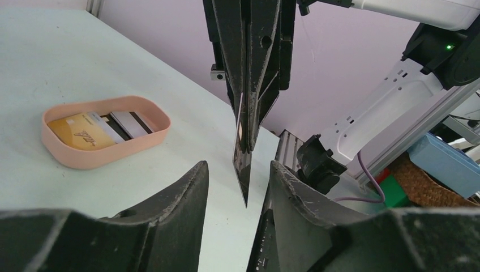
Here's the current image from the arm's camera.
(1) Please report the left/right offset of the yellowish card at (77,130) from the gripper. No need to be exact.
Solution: left: 238 millimeters
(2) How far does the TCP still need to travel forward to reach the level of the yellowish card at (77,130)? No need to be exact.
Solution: 151 millimeters
